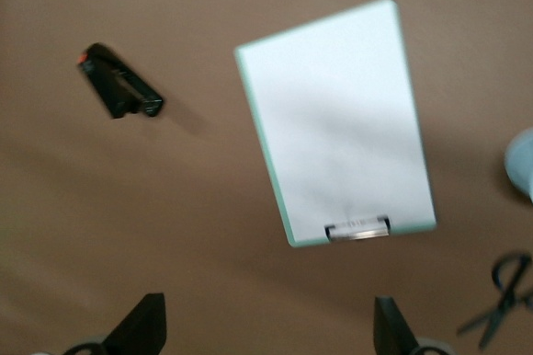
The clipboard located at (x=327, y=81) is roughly twenty-two centimetres across.
